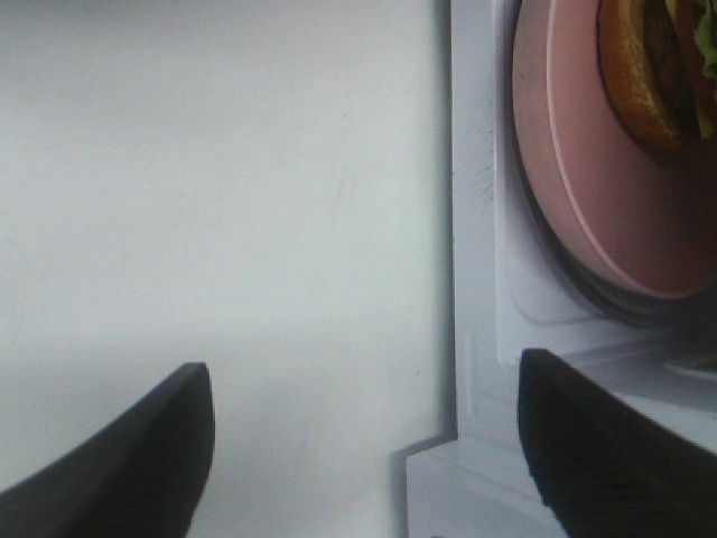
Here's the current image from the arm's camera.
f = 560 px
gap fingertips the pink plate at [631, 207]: 24 cm
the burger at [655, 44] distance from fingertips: 24 cm
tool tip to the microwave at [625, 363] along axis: 16 cm
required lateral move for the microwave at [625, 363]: Right
